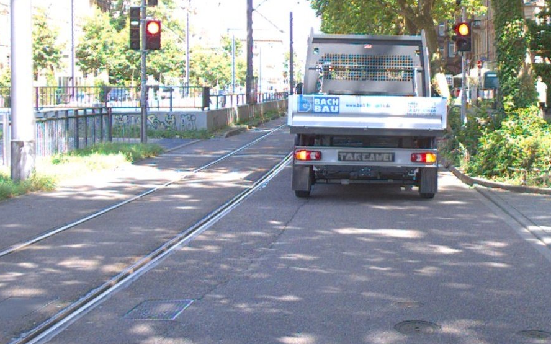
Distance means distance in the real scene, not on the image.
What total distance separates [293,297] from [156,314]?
1.07m

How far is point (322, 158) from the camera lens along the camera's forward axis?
13453mm

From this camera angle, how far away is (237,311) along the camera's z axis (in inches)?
276

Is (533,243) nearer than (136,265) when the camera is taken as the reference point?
No

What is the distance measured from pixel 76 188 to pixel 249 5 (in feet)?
99.1

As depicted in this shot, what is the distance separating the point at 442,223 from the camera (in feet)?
37.7

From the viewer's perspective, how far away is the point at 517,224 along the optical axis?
11476 millimetres

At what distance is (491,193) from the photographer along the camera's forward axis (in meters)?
14.5

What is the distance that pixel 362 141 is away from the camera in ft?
50.8

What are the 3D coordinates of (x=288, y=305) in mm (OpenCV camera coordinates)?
(100, 893, 7159)

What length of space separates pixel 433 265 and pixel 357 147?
6.68 m

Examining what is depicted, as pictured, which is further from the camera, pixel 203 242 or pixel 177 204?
pixel 177 204

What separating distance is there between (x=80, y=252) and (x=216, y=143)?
18545mm

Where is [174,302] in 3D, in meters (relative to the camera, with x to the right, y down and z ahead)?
(-0.71, 0.87, 7.31)

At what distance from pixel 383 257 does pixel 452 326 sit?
2.73 meters

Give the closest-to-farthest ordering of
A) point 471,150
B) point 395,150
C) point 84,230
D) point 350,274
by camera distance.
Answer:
point 350,274
point 84,230
point 395,150
point 471,150

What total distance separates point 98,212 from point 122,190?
2726 mm

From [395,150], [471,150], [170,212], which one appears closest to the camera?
[170,212]

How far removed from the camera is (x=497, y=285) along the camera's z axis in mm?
7899

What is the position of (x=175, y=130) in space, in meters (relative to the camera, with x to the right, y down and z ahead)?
(-3.03, -1.21, 30.94)

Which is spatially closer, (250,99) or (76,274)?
(76,274)

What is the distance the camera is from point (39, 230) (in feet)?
36.7

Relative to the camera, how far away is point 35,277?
8.29 meters
